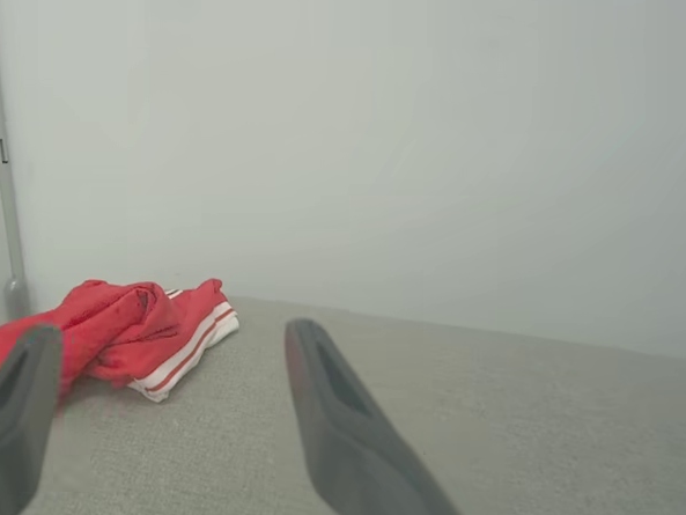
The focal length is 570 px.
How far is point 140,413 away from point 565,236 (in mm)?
561

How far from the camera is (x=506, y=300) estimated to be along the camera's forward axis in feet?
2.535

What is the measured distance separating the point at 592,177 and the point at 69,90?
2.182 ft

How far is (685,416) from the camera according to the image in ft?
1.458

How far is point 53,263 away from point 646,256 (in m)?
0.800

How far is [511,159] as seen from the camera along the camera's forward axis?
72.4cm

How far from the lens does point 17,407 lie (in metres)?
0.073

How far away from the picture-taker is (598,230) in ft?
2.428

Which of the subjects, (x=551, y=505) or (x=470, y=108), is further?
(x=470, y=108)

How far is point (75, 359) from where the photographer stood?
1.140 feet

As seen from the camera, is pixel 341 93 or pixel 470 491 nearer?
pixel 470 491

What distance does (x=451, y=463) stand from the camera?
35.4 cm

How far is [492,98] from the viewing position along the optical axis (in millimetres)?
707

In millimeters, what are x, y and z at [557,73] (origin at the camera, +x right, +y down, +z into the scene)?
(225, -198, 695)

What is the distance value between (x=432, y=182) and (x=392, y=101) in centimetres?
10.8

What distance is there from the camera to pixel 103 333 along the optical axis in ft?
1.181

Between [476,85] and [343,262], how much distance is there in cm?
25.9

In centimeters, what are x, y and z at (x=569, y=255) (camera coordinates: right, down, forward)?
(26.0, -0.1, 75.0)

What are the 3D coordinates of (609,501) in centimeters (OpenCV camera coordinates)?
(14.5, 13.6, 34.3)

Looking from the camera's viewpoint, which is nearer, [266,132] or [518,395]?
[518,395]

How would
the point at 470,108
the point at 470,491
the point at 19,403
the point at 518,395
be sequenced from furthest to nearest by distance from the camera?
the point at 470,108
the point at 518,395
the point at 470,491
the point at 19,403

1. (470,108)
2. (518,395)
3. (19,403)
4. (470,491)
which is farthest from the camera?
(470,108)
